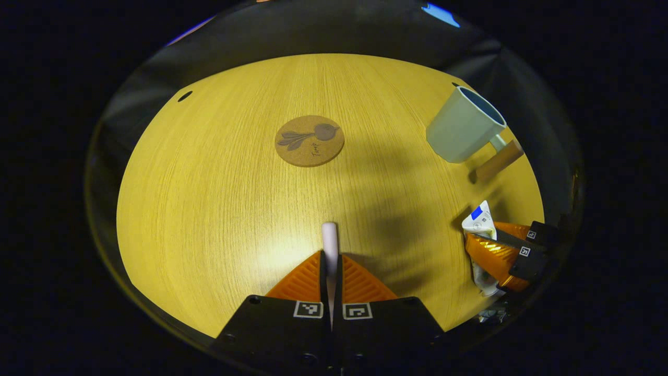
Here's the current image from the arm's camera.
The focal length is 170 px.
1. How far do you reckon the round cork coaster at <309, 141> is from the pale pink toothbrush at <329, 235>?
The straight-line distance between the round cork coaster at <309, 141> and the pale pink toothbrush at <329, 235> is 124 mm.
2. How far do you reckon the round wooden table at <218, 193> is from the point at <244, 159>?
The straight-line distance between the round wooden table at <218, 193> and the point at <244, 159> is 56 mm.
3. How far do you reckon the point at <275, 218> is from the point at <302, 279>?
The straight-line distance between the point at <275, 218> and the point at <302, 279> is 77 mm.
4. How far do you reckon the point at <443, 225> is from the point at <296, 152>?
The straight-line distance between the point at <443, 225> and the point at <296, 152> is 194 mm.
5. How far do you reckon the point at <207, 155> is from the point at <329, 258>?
The straight-line distance between the point at <207, 155> and the point at <329, 258> is 220 mm.
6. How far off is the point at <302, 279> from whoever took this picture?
The camera is separated from the point at <302, 279> by 101 mm.
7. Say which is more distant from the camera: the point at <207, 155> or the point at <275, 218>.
Of the point at <207, 155> and the point at <275, 218>, the more remote from the camera is the point at <207, 155>.
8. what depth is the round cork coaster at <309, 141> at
Measured from the camera, the round cork coaster at <309, 141> is 189 mm away.
